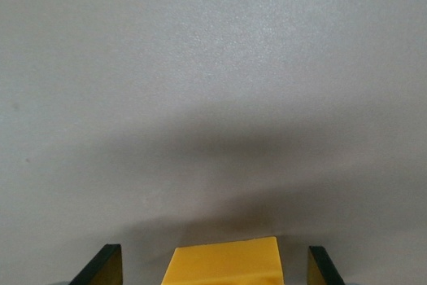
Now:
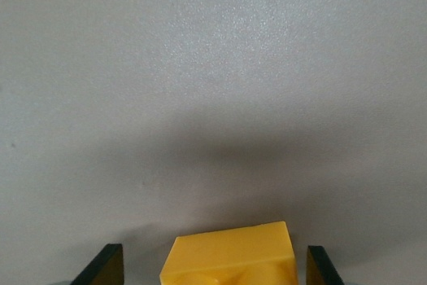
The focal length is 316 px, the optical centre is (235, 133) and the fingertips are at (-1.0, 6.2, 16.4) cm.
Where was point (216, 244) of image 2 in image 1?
[213, 257]
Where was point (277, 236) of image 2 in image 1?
[268, 252]
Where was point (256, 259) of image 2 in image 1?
[248, 273]
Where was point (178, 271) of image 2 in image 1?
[177, 282]
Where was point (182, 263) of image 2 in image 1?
[181, 274]
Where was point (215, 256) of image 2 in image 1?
[212, 268]
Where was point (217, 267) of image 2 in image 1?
[213, 279]
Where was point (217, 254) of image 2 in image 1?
[213, 266]
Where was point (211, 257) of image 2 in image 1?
[208, 269]
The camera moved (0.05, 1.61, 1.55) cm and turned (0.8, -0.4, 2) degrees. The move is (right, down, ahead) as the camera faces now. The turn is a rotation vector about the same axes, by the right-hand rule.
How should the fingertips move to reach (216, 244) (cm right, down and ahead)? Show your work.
Match in image 1: (213, 257)
Lens distortion: small
Without the rotation = (213, 257) rotated by (-0.8, 0.4, -2) degrees = (220, 263)
Disparity in y = 263 - 244 = 19 px
Pixels from centre = 263 - 133 = 130 px
Depth = (focal length * move down - pixels from centre * move ahead) / disparity = (316 * 1.61 - 130 * 1.55) / 19 = (508.76 - 201.5) / 19 = 307.26 / 19 = 16.2 cm
Right of the camera = (x - centre x) * depth / focal length = (216 - 235) * 16.2 / 316 = -1.0 cm
Down from the camera = (y - centre y) * depth / focal length = (244 - 133) * 16.2 / 316 = 5.7 cm
From the fingertips = (right, down, depth) - fingertips = (-1.0, 5.7, 16.2) - (-1.0, 6.2, 16.4) = (0.0, -0.5, -0.2) cm
Would the fingertips close on that exact spot? yes
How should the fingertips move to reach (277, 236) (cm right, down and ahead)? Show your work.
Match in image 1: (268, 252)
Lens distortion: small
Without the rotation = (268, 252) rotated by (-0.8, 0.4, -2) degrees = (275, 256)
Disparity in y = 256 - 236 = 20 px
Pixels from centre = 256 - 133 = 123 px
Depth = (focal length * move down - pixels from centre * move ahead) / disparity = (316 * 1.61 - 123 * 1.55) / 20 = (508.76 - 190.65) / 20 = 318.11 / 20 = 15.9 cm
Right of the camera = (x - centre x) * depth / focal length = (277 - 235) * 15.9 / 316 = 2.1 cm
Down from the camera = (y - centre y) * depth / focal length = (236 - 133) * 15.9 / 316 = 5.2 cm
From the fingertips = (right, down, depth) - fingertips = (2.1, 5.2, 15.9) - (-1.0, 6.2, 16.4) = (3.1, -1.0, -0.5) cm
Would the fingertips close on that exact spot? maybe
